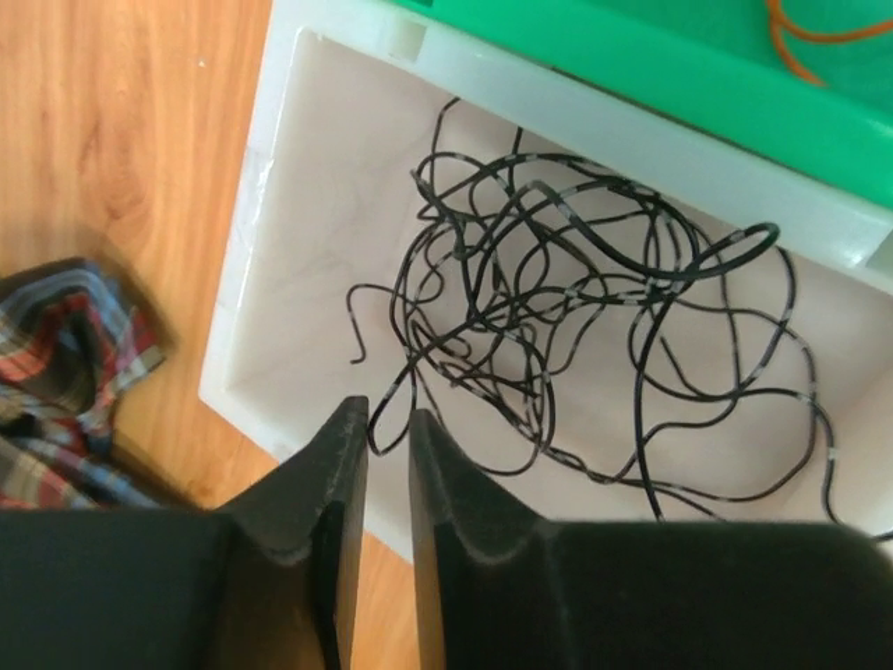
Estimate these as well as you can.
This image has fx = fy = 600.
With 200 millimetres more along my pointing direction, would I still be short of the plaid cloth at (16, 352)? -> nope
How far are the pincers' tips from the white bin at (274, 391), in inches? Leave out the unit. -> 1.9
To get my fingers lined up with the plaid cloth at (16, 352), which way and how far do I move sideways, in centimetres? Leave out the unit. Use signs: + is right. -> -19.3
